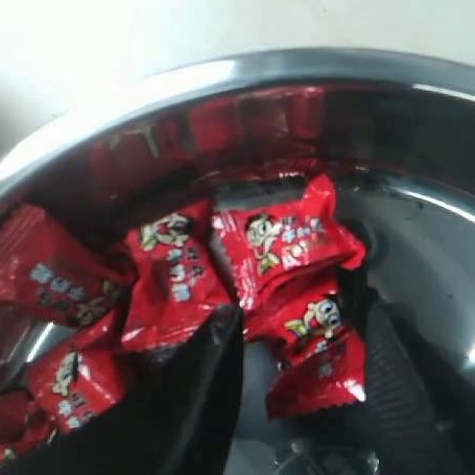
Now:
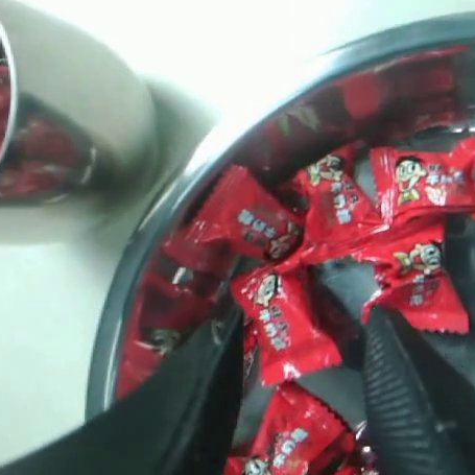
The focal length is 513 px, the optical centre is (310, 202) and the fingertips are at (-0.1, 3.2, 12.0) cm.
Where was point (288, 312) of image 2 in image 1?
[92, 396]
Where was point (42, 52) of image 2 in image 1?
out of view
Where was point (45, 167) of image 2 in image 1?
out of view
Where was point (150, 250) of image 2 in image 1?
out of view
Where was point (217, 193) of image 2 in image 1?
[0, 241]
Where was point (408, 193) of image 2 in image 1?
[266, 259]
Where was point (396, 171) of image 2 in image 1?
[247, 236]
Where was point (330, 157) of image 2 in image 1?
[175, 215]
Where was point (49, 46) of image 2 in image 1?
out of view
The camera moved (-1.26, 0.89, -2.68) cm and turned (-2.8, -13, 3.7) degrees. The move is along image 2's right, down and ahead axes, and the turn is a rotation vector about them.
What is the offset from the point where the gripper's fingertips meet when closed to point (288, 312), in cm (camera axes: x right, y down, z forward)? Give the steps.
In image 1: (92, 396)
Lens distortion: small
With the camera's turn undone = (92, 396) rotated by (2.8, 13, -3.7) degrees = (233, 366)
Shift in x = 233 - 288 = -55 px
Pixels from centre = 233 - 310 = -77 px
Depth = (focal length · move right - pixels from centre · move ahead) / shift = (513 · (-1.26) - (-77) · (-2.68)) / (-55) = (-646.38 - 206.36) / (-55) = -852.74 / (-55) = 15.5 cm
Right of the camera = (x - centre x) · depth / focal length = (288 - 310) · 15.5 / 513 = -0.7 cm
Down from the camera = (y - centre y) · depth / focal length = (312 - 202) · 15.5 / 513 = 3.3 cm
From the fingertips = (right, down, depth) - fingertips = (-0.7, 3.3, 15.5) - (-0.1, 3.2, 12.0) = (-0.6, 0.1, 3.5) cm
Would the fingertips close on that exact spot? no
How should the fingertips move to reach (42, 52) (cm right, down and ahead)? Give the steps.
In image 1: out of view, so can't triangulate
Depth ≈ 12.9 cm
Right of the camera ≈ -6.6 cm
Down from the camera ≈ -3.7 cm
From the fingertips = (right, down, depth) - fingertips = (-6.6, -3.7, 12.9) - (-0.1, 3.2, 12.0) = (-6.5, -6.9, 0.9) cm
Would the fingertips close on that exact spot? no
